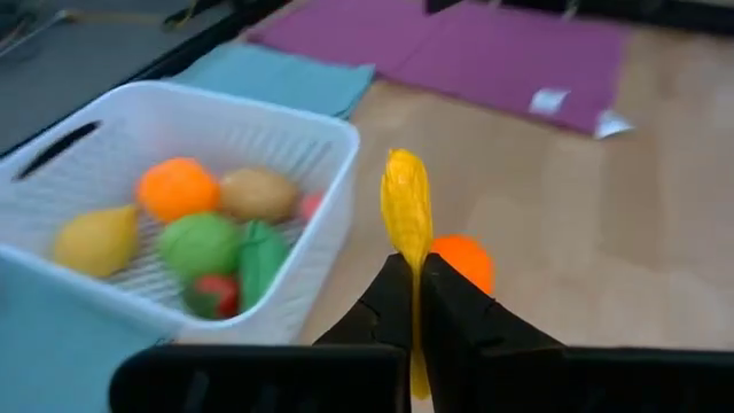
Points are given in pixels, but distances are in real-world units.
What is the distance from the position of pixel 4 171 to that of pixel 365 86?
0.31 meters

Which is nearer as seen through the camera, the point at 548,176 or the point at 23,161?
the point at 23,161

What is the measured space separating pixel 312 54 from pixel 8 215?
1.160 feet

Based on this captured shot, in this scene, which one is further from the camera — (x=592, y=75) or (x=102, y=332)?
(x=592, y=75)

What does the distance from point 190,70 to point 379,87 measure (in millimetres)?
232

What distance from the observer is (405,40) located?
0.49 meters

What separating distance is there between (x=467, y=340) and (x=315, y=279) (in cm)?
18.1

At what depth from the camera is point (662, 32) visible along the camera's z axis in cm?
50.7

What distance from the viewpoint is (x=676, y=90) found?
41.6cm

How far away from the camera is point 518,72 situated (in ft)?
1.43

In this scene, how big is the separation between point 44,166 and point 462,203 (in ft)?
0.96

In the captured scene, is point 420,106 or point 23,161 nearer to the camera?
point 23,161

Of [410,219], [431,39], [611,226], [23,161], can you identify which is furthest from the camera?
[431,39]

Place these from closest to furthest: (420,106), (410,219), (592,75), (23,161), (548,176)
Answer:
1. (410,219)
2. (23,161)
3. (548,176)
4. (420,106)
5. (592,75)

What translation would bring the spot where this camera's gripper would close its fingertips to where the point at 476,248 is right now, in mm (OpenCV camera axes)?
(58, 5, 127)

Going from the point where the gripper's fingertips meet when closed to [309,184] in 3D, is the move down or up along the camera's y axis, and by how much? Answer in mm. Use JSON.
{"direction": "up", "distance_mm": 39}

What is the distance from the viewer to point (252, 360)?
3.5 cm

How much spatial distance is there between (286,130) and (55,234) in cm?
16.3

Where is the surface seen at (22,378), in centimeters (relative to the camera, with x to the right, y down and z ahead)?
(-20.6, 9.9, 21.7)

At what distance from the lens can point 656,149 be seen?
0.35 metres

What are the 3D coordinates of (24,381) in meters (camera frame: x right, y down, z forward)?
(-0.203, 0.100, 0.216)

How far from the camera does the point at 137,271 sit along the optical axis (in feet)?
0.85

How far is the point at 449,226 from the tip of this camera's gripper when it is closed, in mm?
189

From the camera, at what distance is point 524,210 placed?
0.30 m

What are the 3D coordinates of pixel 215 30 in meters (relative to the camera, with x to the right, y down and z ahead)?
(-0.210, -0.242, 0.496)

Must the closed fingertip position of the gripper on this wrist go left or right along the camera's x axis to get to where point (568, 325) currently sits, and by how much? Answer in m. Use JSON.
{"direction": "right", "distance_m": 0.118}

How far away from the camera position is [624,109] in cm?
39.3
